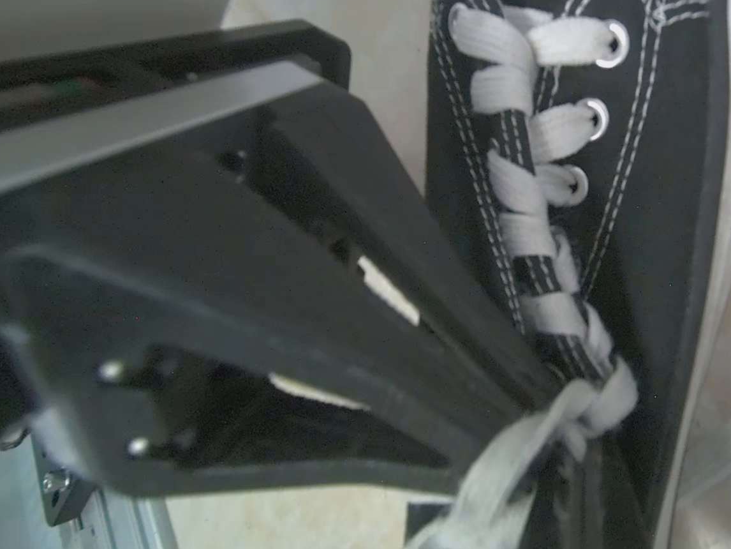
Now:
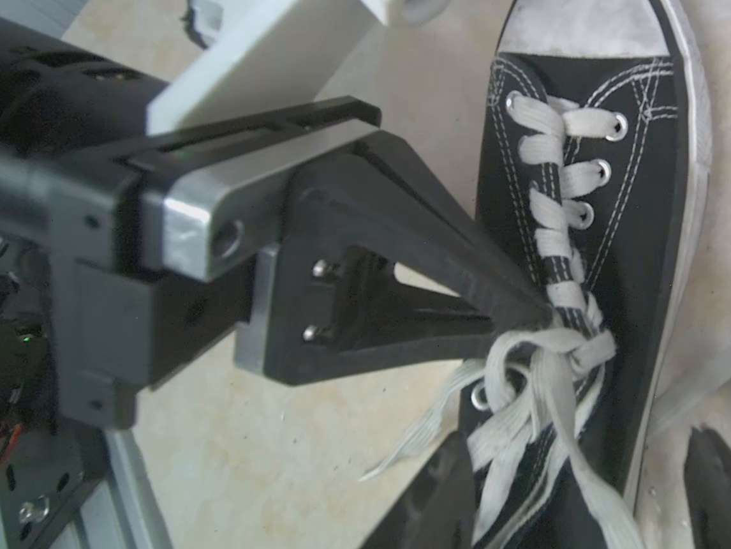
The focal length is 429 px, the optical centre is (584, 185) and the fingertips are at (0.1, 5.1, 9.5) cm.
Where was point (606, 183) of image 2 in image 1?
[602, 135]
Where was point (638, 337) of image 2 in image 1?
[659, 368]
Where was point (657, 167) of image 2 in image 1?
[678, 101]
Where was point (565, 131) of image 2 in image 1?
[534, 58]
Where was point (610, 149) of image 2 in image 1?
[605, 80]
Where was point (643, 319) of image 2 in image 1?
[665, 342]
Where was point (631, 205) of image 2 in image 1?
[639, 165]
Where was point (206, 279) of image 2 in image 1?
out of view
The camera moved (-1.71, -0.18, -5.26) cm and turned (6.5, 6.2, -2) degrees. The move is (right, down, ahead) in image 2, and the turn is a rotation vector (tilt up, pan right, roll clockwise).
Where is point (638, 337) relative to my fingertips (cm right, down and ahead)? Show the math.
Match in image 1: (659, 368)
Lens distortion: small
Without the rotation = (659, 368) rotated by (-6.5, -6.2, 2) degrees = (607, 428)
Shift in y = 428 - 337 = 91 px
Pixels from centre = 428 - 185 = 243 px
Depth = (focal length * move down - pixels from centre * move ahead) / shift = (429 * (-0.18) - 243 * (-5.26)) / 91 = (-77.22 - (-1278.18)) / 91 = 1200.96 / 91 = 13.2 cm
Right of the camera: about 1.7 cm
Down from the camera: about 4.4 cm
From the fingertips = (right, down, depth) - fingertips = (1.7, 4.4, 13.2) - (0.1, 5.1, 9.5) = (1.6, -0.7, 3.7) cm
Would the fingertips close on that exact spot? no
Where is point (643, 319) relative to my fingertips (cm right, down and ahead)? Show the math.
Match in image 1: (665, 342)
Lens distortion: small
Without the rotation = (665, 342) rotated by (-6.5, -6.2, 2) degrees = (614, 399)
Shift in y = 399 - 319 = 80 px
Pixels from centre = 399 - 185 = 214 px
Depth = (focal length * move down - pixels from centre * move ahead) / shift = (429 * (-0.18) - 214 * (-5.26)) / 80 = (-77.22 - (-1125.64)) / 80 = 1048.42 / 80 = 13.1 cm
Right of the camera: about 1.8 cm
Down from the camera: about 3.8 cm
From the fingertips = (right, down, depth) - fingertips = (1.8, 3.8, 13.1) - (0.1, 5.1, 9.5) = (1.7, -1.3, 3.6) cm
Would the fingertips close on that exact spot? no
